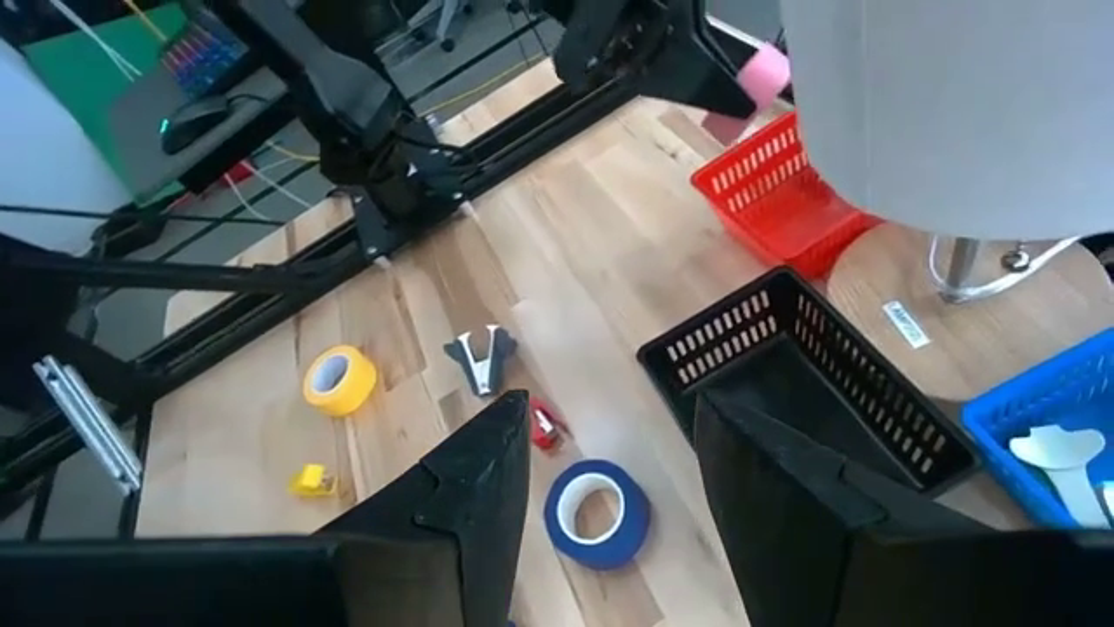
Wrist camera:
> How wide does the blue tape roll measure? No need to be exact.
0.06m
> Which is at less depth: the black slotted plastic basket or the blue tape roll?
the blue tape roll
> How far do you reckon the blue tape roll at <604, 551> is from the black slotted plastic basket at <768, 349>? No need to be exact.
0.17m
